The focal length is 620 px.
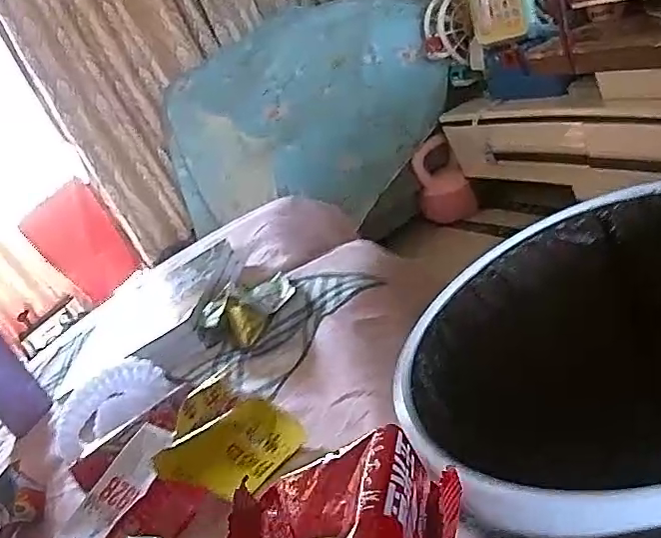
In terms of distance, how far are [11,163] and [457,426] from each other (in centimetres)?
372.7

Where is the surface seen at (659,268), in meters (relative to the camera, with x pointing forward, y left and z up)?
(0.283, -0.165, 0.007)

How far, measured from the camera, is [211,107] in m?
2.109

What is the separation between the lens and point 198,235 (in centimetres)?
254.0

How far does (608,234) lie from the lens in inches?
11.51

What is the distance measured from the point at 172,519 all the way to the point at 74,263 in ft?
12.391

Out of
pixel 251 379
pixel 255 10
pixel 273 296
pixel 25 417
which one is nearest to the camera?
pixel 251 379

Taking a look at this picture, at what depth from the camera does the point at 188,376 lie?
437 millimetres

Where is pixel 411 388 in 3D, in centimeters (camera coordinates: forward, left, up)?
(23.5, -3.2, -4.6)

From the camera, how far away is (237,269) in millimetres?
608

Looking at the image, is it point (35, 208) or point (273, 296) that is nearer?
point (273, 296)

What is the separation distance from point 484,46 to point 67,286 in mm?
3067

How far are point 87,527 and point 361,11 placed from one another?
1878 millimetres

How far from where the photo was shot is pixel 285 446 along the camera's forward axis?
0.871 feet

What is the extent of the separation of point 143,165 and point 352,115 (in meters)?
1.132

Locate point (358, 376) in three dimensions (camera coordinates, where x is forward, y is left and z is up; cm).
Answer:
(28.3, -1.3, -5.0)

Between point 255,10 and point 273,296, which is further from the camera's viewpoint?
point 255,10

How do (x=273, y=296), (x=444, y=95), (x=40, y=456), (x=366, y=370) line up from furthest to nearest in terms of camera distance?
1. (x=444, y=95)
2. (x=40, y=456)
3. (x=273, y=296)
4. (x=366, y=370)

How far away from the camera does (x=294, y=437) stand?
0.268 m

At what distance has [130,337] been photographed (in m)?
0.529

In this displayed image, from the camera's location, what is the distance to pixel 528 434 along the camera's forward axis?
0.283m

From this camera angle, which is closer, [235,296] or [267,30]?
[235,296]

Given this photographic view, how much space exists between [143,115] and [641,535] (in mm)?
2603
